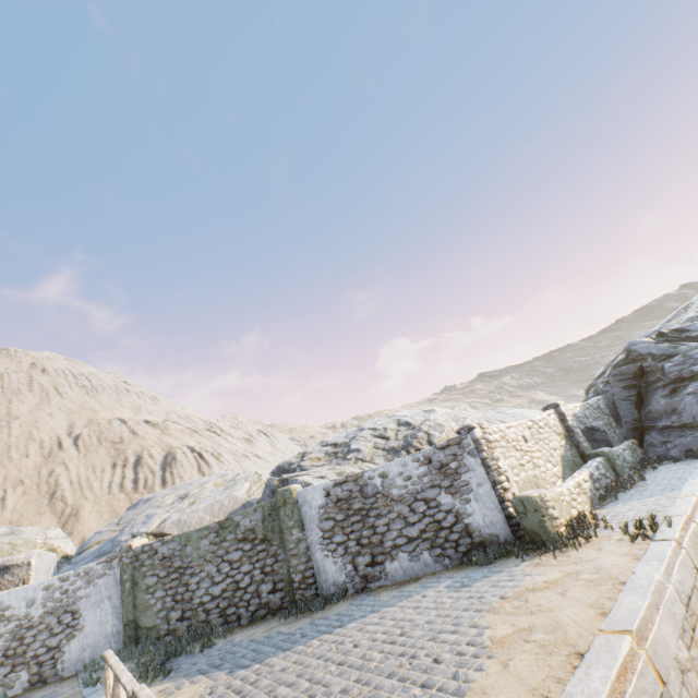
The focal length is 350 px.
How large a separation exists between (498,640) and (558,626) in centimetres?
85

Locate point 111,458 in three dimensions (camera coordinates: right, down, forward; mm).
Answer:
(-29290, 13534, 43094)

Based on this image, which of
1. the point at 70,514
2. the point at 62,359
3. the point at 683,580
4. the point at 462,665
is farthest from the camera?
the point at 62,359

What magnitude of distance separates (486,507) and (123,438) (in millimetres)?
52492

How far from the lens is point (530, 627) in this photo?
16.8ft

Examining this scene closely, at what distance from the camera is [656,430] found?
14047 mm

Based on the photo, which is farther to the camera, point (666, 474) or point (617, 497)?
point (666, 474)

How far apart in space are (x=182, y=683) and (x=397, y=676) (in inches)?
211

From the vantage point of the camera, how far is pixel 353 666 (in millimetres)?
5672

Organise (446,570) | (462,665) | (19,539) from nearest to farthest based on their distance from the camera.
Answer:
1. (462,665)
2. (446,570)
3. (19,539)

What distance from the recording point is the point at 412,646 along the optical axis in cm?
570

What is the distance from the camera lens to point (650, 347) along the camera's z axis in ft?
48.1

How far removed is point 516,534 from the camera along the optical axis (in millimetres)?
8781

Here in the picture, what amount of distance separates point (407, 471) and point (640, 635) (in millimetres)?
6153

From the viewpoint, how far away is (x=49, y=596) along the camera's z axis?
11844 mm

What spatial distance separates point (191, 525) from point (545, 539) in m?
12.7

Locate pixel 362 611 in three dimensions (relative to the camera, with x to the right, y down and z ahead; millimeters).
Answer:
(314, 6042, 8039)

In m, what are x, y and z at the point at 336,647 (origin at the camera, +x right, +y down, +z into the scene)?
(-0.24, 5.65, 6.61)

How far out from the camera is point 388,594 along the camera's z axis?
8.55m

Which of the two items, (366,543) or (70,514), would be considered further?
(70,514)

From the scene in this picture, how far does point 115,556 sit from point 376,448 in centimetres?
1168

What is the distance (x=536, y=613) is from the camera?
5441 mm

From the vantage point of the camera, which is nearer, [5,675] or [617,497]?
[617,497]
